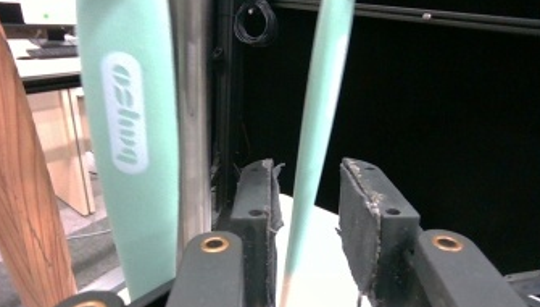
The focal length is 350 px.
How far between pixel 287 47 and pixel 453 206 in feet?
2.822

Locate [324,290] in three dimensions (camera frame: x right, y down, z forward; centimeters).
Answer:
(8.4, 20.7, 52.2)

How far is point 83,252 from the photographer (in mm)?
1551

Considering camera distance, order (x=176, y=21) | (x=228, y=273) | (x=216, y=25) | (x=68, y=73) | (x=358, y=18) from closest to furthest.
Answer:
(x=228, y=273)
(x=176, y=21)
(x=68, y=73)
(x=358, y=18)
(x=216, y=25)

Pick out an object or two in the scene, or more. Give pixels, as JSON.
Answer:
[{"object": "mint spatula", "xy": [318, 123]}]

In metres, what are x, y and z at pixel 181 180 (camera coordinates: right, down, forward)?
(-0.033, 0.010, 0.131)

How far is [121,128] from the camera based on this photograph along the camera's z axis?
0.233 ft

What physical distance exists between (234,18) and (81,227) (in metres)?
1.231

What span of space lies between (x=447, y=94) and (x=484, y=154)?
0.225 m

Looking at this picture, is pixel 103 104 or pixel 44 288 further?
pixel 44 288

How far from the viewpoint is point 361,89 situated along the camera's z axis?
4.198 ft

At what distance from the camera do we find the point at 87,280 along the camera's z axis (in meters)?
1.409

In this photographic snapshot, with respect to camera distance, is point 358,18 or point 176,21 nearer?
point 176,21

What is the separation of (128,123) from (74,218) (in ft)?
6.506

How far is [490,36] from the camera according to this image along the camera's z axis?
3.293 ft

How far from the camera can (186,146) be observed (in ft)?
0.414

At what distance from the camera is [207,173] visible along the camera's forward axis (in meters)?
0.136

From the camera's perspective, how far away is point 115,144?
0.238 ft
